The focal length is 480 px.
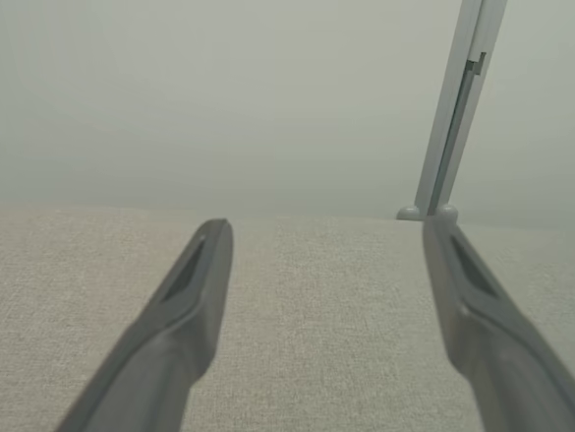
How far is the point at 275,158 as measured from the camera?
747 mm

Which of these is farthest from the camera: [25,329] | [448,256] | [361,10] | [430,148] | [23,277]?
[430,148]

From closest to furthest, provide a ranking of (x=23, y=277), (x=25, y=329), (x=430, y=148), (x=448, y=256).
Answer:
1. (x=448, y=256)
2. (x=25, y=329)
3. (x=23, y=277)
4. (x=430, y=148)

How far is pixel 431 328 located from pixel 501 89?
54.0 cm

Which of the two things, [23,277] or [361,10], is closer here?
[23,277]

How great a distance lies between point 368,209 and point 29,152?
1.680 feet

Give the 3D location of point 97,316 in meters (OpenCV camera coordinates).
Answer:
(-0.122, 0.065, 0.330)

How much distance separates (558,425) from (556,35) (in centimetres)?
79.9

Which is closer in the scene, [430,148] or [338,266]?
[338,266]

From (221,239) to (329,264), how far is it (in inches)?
12.25

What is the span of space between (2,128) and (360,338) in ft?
2.016

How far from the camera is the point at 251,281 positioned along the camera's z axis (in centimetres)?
37.6

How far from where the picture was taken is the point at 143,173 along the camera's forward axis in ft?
2.443

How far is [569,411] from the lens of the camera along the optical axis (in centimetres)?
5.9

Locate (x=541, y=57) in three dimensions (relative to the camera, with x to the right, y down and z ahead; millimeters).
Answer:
(395, -248, 707)

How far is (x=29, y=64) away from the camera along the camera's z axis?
2.174ft

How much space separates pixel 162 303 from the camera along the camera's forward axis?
0.277 feet

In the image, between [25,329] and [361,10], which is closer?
[25,329]

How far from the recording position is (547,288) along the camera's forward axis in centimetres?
38.8

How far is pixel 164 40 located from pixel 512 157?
1.900 ft

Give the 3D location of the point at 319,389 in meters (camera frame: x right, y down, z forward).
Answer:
(0.019, 0.101, 0.284)

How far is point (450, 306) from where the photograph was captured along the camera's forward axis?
0.268ft

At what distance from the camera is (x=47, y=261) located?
38.6cm
